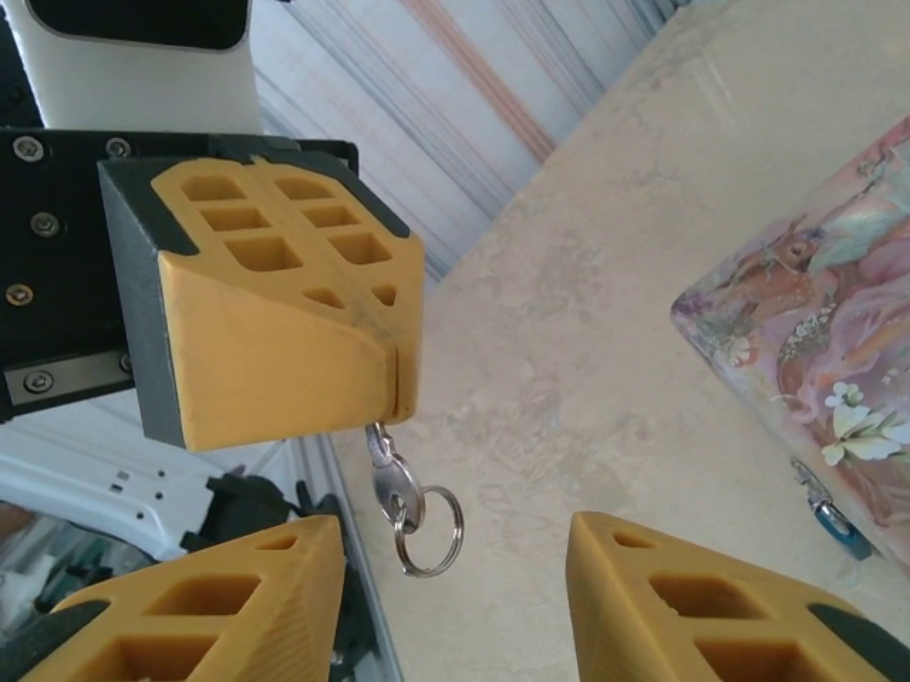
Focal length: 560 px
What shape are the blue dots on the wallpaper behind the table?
The wallpaper has stripes rather than blue dots.
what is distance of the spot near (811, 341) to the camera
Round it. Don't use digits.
Twenty-four centimetres
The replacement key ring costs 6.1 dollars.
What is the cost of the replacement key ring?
6.1 dollars
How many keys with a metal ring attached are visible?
One key
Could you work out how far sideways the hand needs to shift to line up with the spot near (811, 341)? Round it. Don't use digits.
Sixteen centimetres right
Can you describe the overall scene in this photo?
Orange and black gripper fingers are seen above a beige, marbled surface, with one gripper holding a small key on a ring. A colourful floral picture lies on the right, near a small blue and silver item. Striped wallpaper and white robot parts appear in the background.
